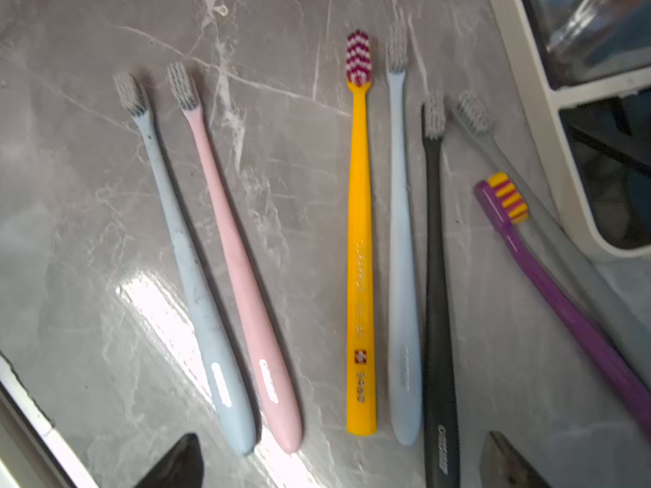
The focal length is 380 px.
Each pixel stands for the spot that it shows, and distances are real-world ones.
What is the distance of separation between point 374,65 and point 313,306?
12.0cm

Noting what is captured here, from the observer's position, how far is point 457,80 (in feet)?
0.627

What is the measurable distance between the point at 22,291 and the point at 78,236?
3.8 cm

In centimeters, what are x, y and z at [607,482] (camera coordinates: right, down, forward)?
(12.6, 9.9, 16.4)

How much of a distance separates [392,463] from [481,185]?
12.7cm

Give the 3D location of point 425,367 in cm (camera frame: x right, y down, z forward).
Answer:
(4.7, 5.3, 17.4)

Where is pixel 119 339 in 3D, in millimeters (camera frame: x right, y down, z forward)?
(-102, 44, 193)

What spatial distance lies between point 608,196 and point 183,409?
21.9 cm

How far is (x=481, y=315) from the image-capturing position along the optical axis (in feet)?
0.580

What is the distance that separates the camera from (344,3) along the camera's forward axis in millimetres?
202

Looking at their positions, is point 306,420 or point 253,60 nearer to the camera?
point 306,420

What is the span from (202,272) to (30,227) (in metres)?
0.096

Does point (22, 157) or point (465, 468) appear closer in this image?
point (465, 468)

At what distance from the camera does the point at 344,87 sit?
0.196 meters

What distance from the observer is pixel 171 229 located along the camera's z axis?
19.2cm

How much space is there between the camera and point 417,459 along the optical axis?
0.566 ft

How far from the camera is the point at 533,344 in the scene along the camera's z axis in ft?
0.568

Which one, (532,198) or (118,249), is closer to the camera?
(532,198)

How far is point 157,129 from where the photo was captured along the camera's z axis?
0.204 metres

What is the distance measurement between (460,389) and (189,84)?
19.2 centimetres

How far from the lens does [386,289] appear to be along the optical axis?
0.601ft
